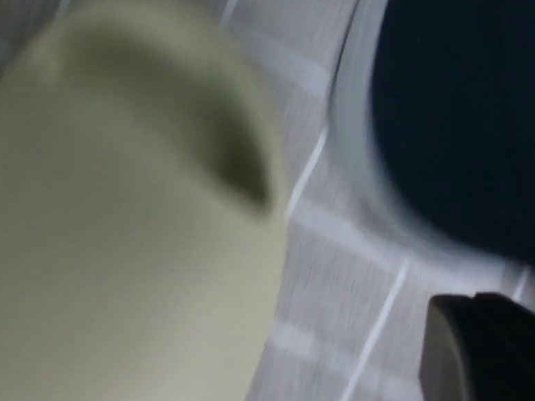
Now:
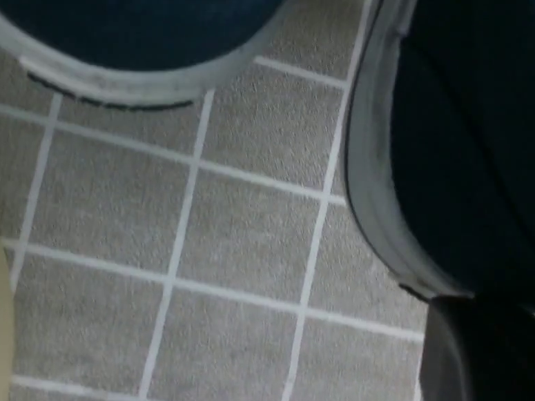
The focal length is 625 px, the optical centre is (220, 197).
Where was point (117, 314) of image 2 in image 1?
[357, 279]
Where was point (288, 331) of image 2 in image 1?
hidden
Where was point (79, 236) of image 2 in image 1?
[339, 203]
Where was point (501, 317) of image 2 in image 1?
on the gripper
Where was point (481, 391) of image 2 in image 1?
on the gripper
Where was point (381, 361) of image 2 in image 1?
out of view
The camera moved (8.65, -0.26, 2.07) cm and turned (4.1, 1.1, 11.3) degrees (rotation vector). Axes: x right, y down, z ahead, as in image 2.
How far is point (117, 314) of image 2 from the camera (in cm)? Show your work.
In image 1: (357, 279)
Lens distortion: small
With the camera's turn undone = (357, 279) rotated by (-4.1, -1.1, -11.3) degrees = (364, 297)
Parallax in x = 364 - 117 = 247 px
Pixels from centre = 364 - 220 = 144 px
Depth = (focal length * move right - pixels from centre * move ahead) / parallax = (625 * 8.65 - 144 * 2.07) / 247 = (5406.25 - 298.08) / 247 = 5108.17 / 247 = 20.7 cm
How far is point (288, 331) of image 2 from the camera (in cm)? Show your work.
In image 1: hidden, so can't triangulate
Estimated depth: about 21.9 cm
